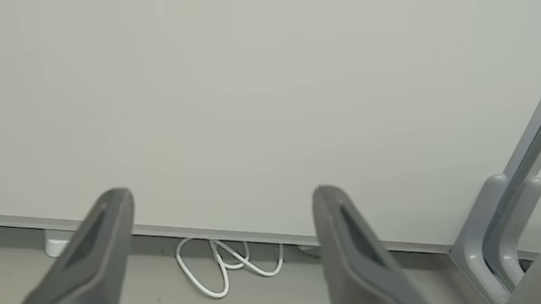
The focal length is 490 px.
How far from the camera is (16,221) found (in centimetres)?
74.2

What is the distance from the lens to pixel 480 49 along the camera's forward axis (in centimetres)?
74.6

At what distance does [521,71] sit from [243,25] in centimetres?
44.6

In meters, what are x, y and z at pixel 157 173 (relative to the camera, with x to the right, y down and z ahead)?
(-0.177, 0.034, 0.747)

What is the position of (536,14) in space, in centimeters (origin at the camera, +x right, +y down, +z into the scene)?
(39.1, -20.3, 73.6)

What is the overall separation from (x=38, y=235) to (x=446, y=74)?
2.403 feet

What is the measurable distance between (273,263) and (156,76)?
0.420 m

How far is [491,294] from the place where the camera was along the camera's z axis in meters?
0.855

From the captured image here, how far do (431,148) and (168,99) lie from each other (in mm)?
436

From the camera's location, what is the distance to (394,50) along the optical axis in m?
0.721

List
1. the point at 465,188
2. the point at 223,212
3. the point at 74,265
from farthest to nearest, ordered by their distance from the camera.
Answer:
the point at 465,188
the point at 223,212
the point at 74,265

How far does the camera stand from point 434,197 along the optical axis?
0.873 metres

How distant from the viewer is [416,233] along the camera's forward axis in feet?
2.973

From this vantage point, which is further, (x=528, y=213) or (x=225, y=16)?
(x=528, y=213)

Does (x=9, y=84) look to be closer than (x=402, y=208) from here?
Yes

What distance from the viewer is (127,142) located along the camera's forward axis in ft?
2.340

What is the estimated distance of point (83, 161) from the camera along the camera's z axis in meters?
0.716

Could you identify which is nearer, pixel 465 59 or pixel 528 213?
pixel 465 59

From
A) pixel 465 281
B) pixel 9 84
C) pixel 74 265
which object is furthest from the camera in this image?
pixel 465 281

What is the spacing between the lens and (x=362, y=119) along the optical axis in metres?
0.768

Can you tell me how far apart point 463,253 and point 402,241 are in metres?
0.126

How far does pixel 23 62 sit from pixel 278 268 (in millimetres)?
545

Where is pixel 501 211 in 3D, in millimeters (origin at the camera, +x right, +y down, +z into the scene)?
(429, 111, 920)
